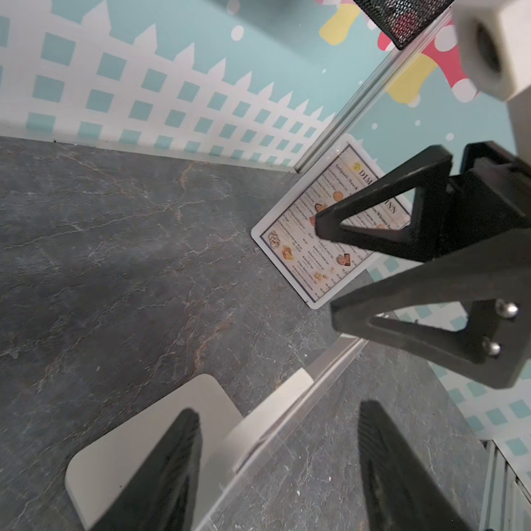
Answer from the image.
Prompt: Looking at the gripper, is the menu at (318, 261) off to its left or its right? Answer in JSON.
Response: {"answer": "right"}

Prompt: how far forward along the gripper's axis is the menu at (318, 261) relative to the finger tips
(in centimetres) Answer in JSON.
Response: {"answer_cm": 39.6}

